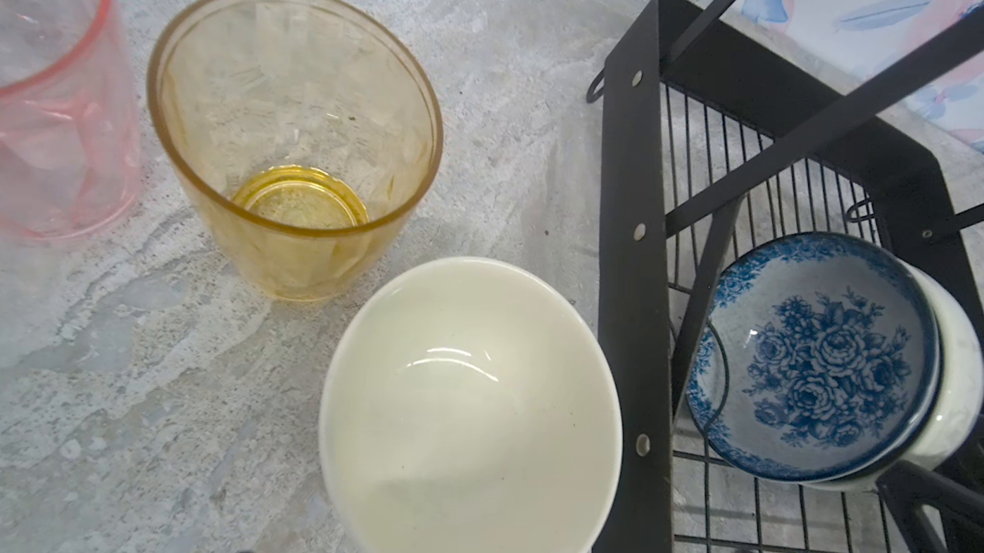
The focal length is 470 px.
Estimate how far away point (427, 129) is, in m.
0.167
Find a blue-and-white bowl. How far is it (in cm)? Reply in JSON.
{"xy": [811, 361], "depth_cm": 26.3}
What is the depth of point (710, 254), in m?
0.195
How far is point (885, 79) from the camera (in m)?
0.140
